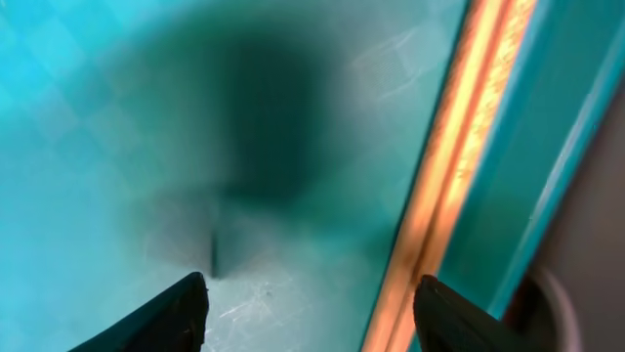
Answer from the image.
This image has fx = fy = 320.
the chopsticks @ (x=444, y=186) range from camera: 9.5 centimeters
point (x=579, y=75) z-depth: 8.0 centimeters
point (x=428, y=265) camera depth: 10.1 centimeters
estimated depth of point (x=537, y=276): 9.3 centimeters
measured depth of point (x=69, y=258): 10.1 centimeters
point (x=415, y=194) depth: 9.7 centimeters
